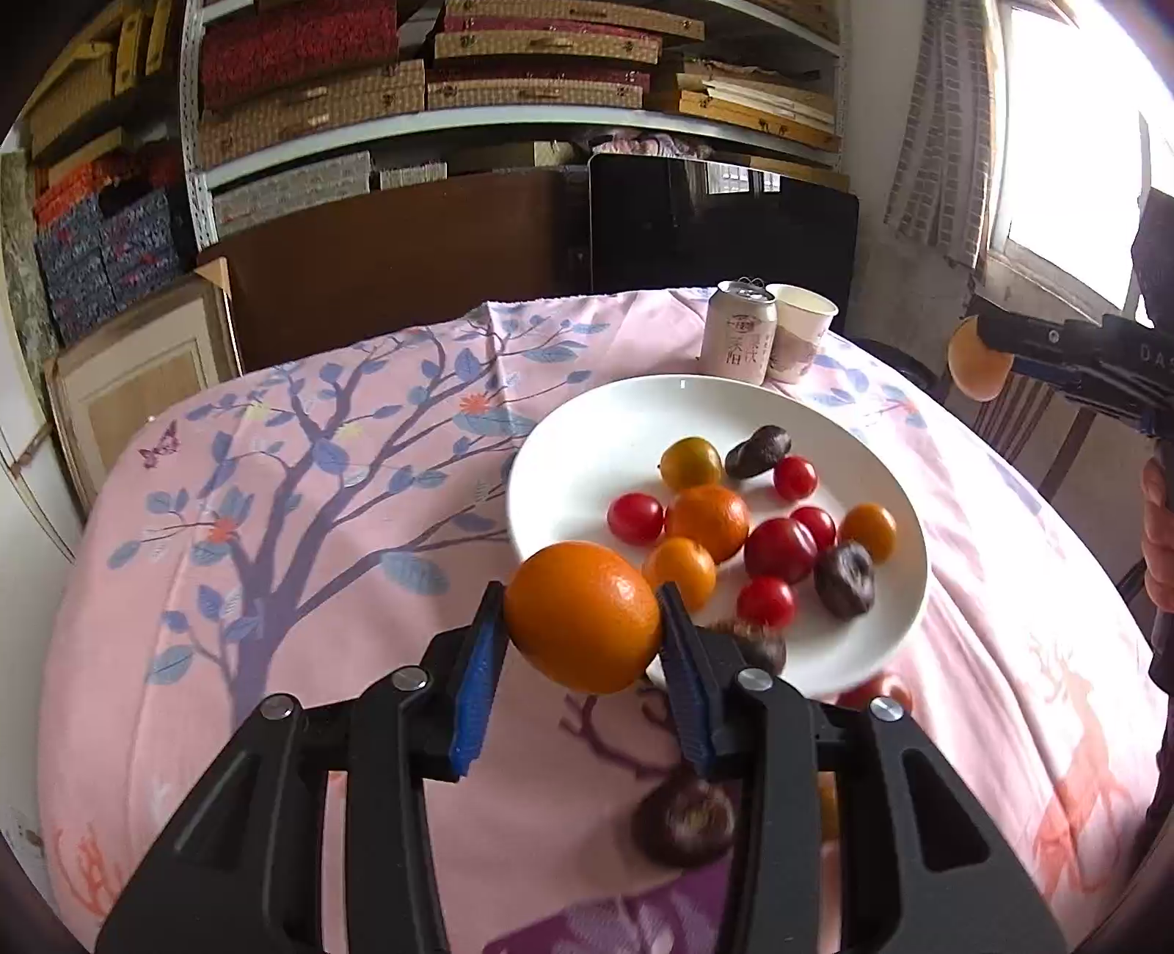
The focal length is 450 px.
Prompt: Moving the center of a region of interest from the orange located at column 580, row 610 over to the dark fruit located at column 845, row 584, is the horizontal move to the left or right?
Response: right

Prompt: A speaker who always confuses left and right asks for 'the left one' of the orange located at column 580, row 610 and the dark fruit located at column 845, row 584 in this picture. Which do they actually want, the dark fruit located at column 845, row 584 or the orange located at column 580, row 610?
Response: the dark fruit

Prompt: If both were identical tools, which would look smaller to this wrist camera, the orange located at column 580, row 610 or the dark fruit located at column 845, row 584?
Response: the dark fruit

